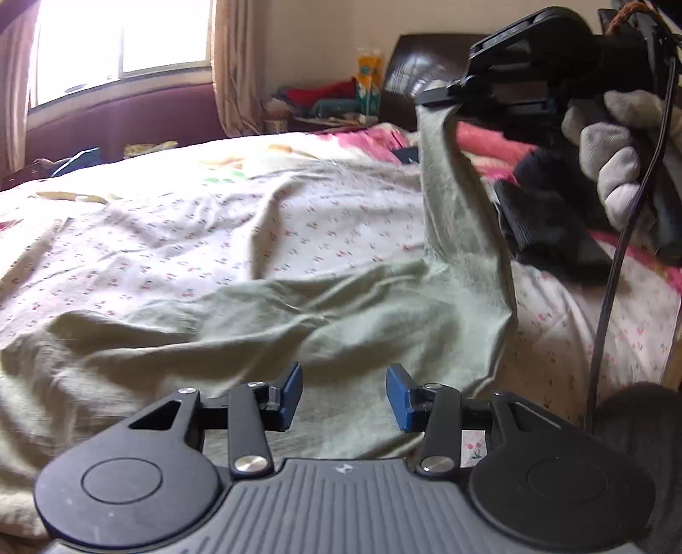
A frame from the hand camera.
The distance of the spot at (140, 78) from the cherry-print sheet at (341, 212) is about 206.9 cm.
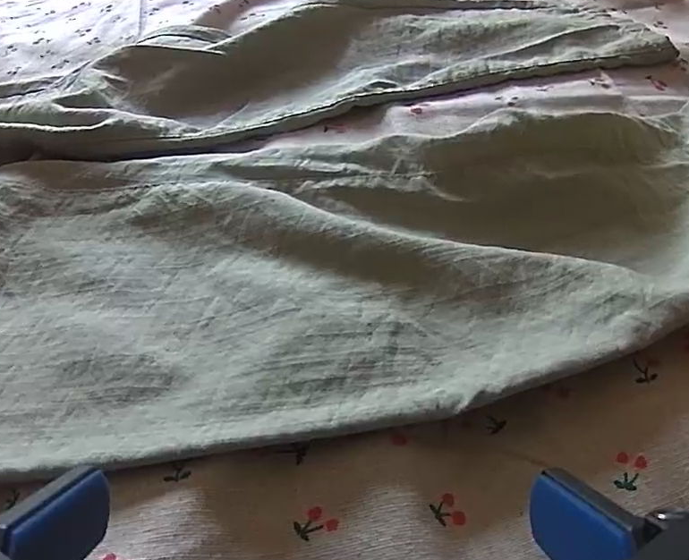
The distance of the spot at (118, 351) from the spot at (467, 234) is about 13.9 cm.
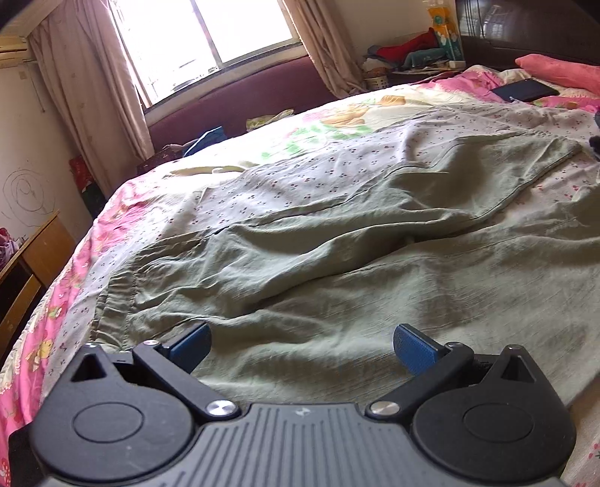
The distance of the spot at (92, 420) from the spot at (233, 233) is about 32.1 cm.
